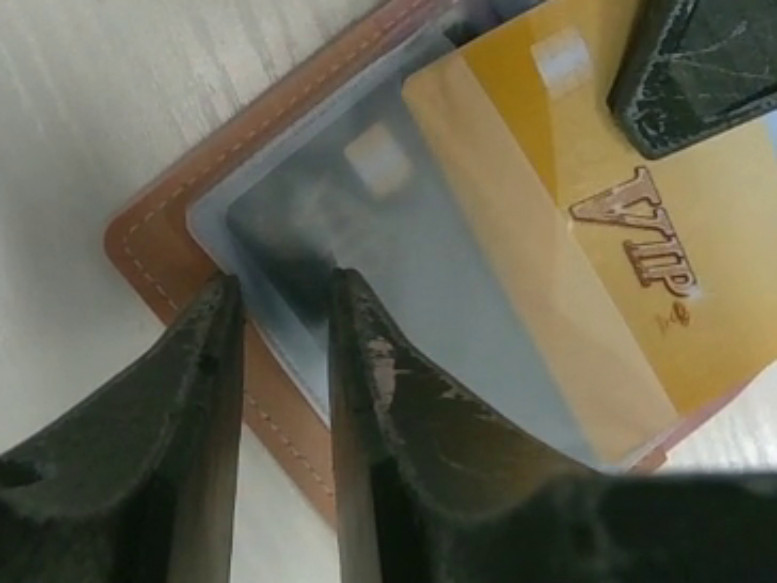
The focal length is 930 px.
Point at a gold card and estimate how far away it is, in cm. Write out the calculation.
Position in the image: (649, 250)
Edges: (500, 277), (765, 130)
Apparent size = √((765 - 500)² + (277 - 130)²) = 303 px
Real size ≈ 5.4 cm
Distance from the camera = focal length · real size / apparent size = 930 · 5.4 / 303 = 16.6 cm
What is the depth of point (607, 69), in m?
0.153
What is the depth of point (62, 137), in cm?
14.6
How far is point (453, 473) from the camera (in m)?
0.072
